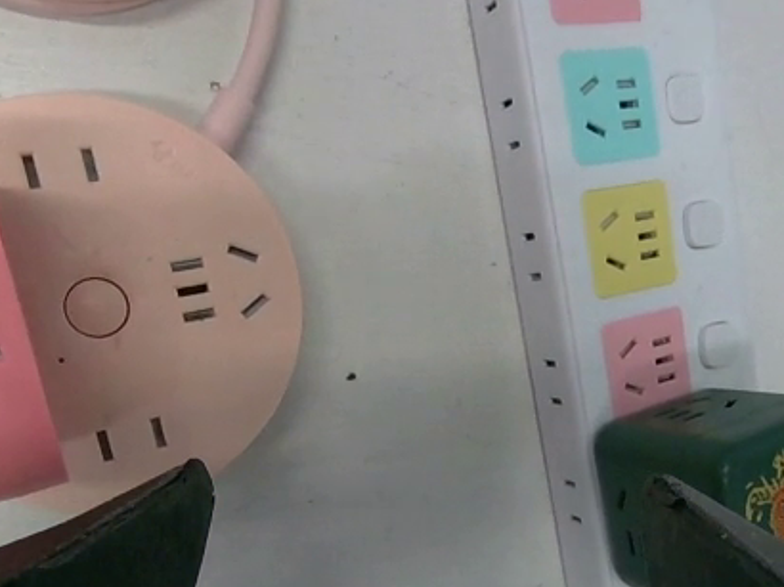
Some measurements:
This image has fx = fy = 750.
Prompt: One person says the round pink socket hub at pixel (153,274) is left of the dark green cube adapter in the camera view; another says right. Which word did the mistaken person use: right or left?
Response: right

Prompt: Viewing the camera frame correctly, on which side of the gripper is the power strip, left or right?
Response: right

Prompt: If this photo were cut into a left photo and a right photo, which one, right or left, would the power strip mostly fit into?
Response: right

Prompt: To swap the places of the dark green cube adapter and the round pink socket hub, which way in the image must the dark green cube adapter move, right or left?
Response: left

